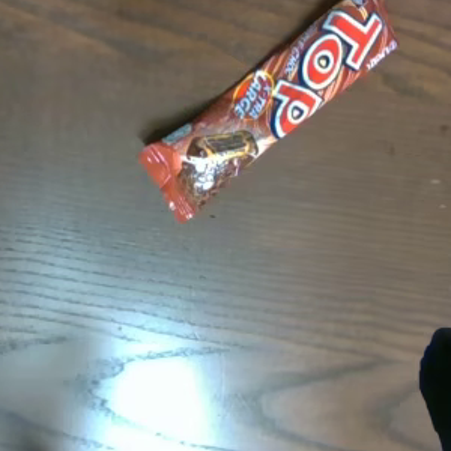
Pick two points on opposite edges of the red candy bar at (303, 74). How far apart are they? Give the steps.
Real size: about 16.8 cm
Opposite edges: (161, 188), (384, 10)
Size in pixels = sqrt((384 - 161)^2 + (188 - 10)^2) = 285 px
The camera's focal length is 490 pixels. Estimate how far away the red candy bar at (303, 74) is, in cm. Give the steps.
Depth = focal length * real size / size in pixels = 490 * 16.8 / 285 = 28.9 cm
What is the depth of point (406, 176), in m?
0.322
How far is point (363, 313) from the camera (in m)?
0.333
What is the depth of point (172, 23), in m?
0.294
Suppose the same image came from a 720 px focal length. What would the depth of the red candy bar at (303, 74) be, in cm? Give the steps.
Depth = focal length * real size / size in pixels = 720 * 16.8 / 285 = 42.4 cm
